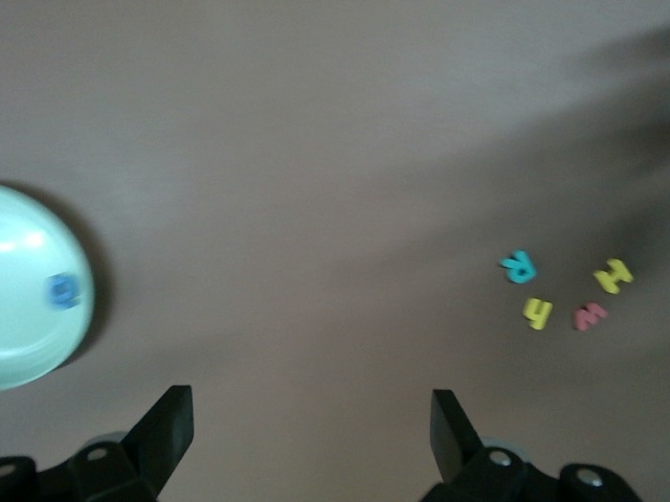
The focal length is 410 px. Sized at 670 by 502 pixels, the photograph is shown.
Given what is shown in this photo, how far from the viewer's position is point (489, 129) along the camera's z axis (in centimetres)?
41.8

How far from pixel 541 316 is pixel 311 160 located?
0.309 metres

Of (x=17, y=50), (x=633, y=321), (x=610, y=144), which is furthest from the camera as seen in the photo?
(x=633, y=321)

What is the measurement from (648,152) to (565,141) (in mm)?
99

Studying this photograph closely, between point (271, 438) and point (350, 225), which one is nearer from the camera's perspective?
point (350, 225)

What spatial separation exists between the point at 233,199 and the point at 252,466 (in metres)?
0.303

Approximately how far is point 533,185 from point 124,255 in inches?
16.97

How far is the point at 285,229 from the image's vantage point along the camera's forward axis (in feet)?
1.358

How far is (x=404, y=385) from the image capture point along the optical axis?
1.514 ft

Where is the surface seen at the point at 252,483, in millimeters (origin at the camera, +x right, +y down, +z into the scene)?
(-98, 263, 464)

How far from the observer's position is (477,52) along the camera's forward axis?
40.2 centimetres

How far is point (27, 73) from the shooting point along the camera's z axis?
0.364 m

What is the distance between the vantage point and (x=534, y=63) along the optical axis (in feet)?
1.345

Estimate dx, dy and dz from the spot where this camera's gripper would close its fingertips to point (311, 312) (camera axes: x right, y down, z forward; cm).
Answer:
(-1.8, -0.2, 26.9)

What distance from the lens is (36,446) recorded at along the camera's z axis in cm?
42.9

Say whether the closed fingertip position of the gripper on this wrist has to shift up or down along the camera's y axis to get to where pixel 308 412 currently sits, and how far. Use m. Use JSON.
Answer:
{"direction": "down", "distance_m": 0.114}

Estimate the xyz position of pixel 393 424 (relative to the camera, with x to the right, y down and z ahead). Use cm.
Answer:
(6.4, 19.6, 46.9)

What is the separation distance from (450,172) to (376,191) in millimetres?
81

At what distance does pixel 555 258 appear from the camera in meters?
0.453

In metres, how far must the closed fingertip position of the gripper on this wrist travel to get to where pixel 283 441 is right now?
0.334

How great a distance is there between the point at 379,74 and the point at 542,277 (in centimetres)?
28.4

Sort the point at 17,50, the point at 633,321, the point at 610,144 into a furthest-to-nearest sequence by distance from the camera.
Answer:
the point at 633,321
the point at 610,144
the point at 17,50

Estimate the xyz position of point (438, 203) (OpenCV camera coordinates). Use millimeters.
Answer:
(105, -55, 427)

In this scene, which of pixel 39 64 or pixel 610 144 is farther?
pixel 610 144

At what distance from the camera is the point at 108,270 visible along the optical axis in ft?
1.321

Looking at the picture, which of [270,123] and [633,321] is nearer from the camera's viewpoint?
[270,123]

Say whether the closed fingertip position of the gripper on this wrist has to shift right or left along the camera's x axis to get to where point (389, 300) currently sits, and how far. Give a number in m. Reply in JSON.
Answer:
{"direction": "right", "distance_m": 0.066}
